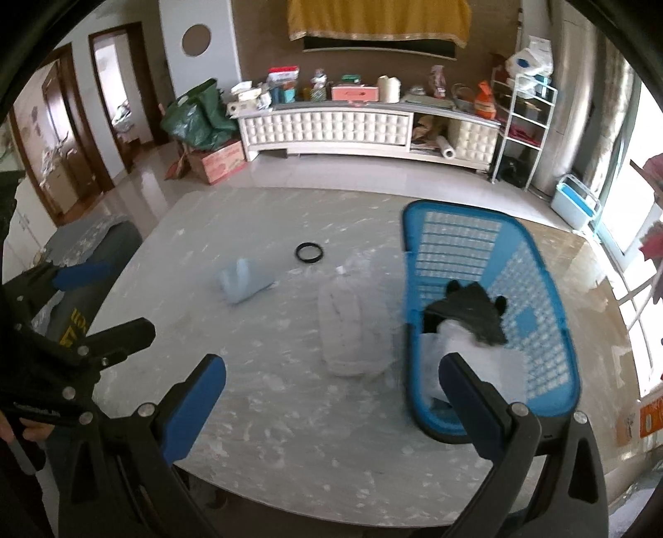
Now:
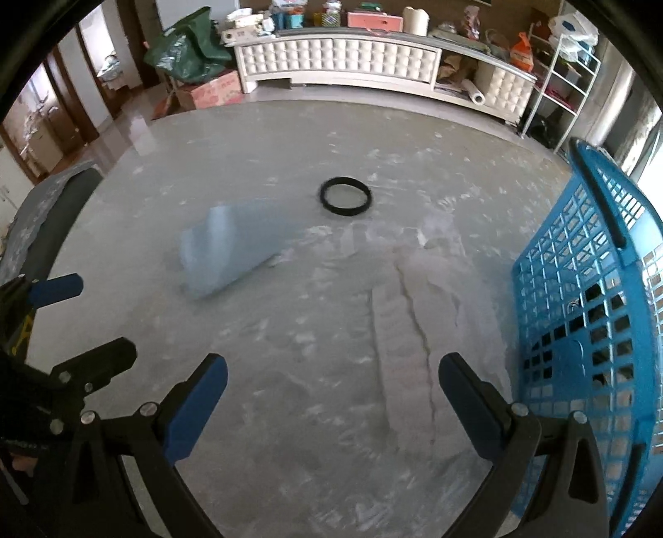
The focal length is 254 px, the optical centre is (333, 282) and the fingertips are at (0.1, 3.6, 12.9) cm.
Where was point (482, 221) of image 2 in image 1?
[392, 259]
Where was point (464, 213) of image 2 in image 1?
[380, 256]
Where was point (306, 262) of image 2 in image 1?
[286, 287]
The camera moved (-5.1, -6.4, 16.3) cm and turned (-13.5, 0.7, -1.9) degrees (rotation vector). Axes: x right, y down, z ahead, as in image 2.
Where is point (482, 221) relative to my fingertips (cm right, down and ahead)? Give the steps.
Same point in image 1: (392, 259)
Lens distortion: too large to triangulate
Depth by eye ≈ 19.9 cm
Right of the camera ≈ 13.6 cm
Down from the camera ≈ -5.6 cm
Offset = (right, down, depth) - fingertips = (13.6, -5.6, 19.9) - (0.1, 3.6, 12.9) = (13.5, -9.2, 7.0) cm
Between the fingers? no
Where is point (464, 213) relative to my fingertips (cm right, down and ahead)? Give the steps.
Same point in image 1: (380, 256)
Lens distortion: too large to triangulate
Depth by eye ≈ 20.3 cm
Right of the camera ≈ 11.9 cm
Down from the camera ≈ -6.2 cm
Offset = (right, down, depth) - fingertips = (11.9, -6.2, 20.3) - (0.1, 3.6, 12.9) = (11.8, -9.8, 7.4) cm
Between the fingers? no
